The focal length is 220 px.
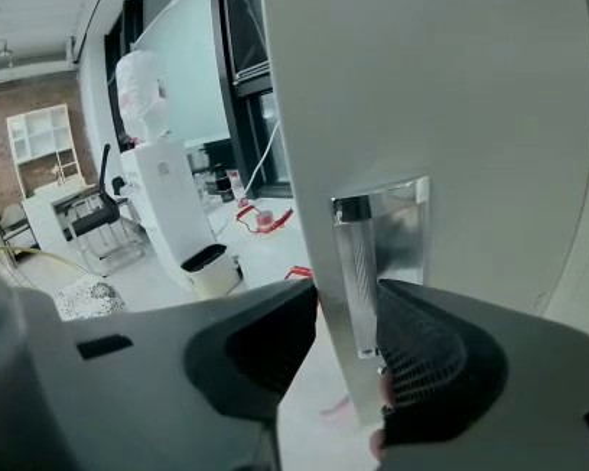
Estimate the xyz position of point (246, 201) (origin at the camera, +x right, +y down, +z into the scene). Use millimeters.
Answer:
(-277, -185, 1256)

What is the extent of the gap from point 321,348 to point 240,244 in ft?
1.777

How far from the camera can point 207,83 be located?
1.258 m

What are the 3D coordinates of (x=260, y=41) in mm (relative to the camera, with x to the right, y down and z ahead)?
(-275, -1118, 994)

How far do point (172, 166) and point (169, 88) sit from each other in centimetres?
106.9

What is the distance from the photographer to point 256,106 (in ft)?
3.970

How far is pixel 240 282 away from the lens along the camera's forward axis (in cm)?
132.4

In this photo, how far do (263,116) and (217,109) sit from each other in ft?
1.144

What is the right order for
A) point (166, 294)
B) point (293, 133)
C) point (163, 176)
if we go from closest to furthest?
point (293, 133), point (163, 176), point (166, 294)

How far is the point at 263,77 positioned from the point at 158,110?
1.950 ft

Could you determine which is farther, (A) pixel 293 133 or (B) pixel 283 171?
(B) pixel 283 171

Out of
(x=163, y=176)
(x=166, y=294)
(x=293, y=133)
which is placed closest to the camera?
(x=293, y=133)

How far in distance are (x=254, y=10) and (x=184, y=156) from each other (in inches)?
37.23

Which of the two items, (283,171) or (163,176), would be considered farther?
(283,171)

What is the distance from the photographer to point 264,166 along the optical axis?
144.2 cm

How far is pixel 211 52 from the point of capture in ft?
3.630

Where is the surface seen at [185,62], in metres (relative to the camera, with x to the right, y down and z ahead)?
(-0.911, -1.207, 1.295)

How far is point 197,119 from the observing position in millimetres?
1500

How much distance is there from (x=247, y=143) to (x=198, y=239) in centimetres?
62.8

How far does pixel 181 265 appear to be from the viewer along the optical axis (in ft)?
3.925

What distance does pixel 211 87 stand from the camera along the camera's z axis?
4.110 ft

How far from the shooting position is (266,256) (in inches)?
29.90
